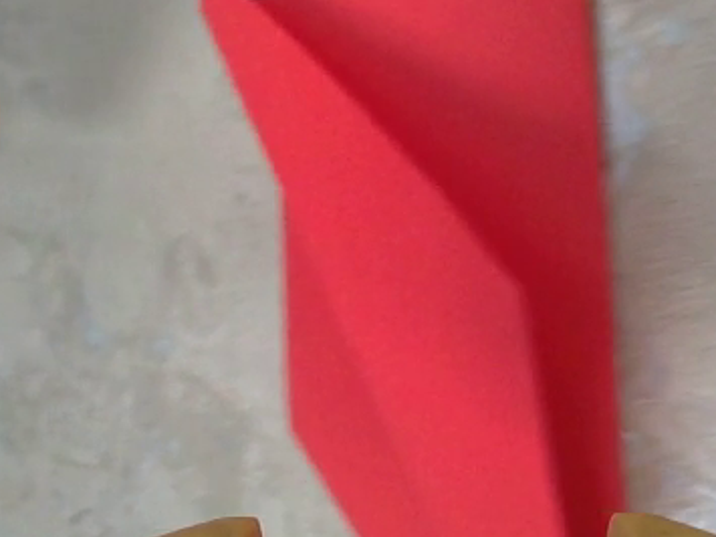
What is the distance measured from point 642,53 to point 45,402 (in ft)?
0.936

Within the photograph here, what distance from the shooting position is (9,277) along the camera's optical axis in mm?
363

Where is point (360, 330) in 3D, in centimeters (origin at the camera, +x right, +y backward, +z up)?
(0.1, -15.3, -1.2)

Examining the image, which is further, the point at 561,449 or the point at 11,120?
the point at 11,120

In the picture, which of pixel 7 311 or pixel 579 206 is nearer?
pixel 579 206

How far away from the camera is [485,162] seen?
0.502 feet

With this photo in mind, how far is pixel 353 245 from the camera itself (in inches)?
5.95

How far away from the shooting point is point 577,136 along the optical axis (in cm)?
14.2

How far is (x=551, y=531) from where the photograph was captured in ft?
0.423

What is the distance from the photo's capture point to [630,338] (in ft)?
0.453

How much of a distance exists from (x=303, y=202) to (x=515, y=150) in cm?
4.3

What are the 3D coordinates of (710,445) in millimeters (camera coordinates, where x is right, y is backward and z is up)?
(59, -128, -30)

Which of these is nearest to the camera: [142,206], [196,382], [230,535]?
[230,535]

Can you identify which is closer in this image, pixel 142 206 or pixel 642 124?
pixel 642 124

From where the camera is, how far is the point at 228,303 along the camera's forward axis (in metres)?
0.234

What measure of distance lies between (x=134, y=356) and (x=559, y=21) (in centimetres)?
19.2

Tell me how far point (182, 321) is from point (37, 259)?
0.117 metres

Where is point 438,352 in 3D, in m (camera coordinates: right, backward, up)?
(0.014, -0.139, -0.015)

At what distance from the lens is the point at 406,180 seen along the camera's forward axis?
140 millimetres

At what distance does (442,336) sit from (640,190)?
0.141 feet

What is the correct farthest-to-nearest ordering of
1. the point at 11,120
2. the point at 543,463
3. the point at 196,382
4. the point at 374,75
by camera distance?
the point at 11,120 > the point at 196,382 > the point at 374,75 > the point at 543,463

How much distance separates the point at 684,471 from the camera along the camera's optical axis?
13.1 centimetres

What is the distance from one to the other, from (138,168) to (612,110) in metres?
0.177
